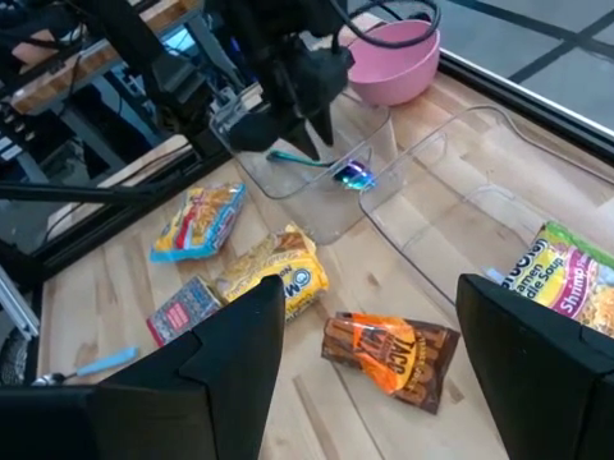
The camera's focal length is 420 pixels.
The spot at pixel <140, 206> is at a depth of 71 cm.
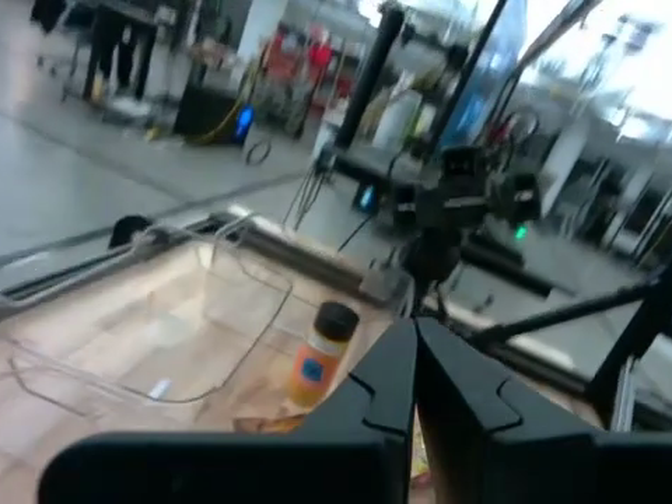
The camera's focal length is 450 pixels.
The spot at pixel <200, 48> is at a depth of 449 cm.
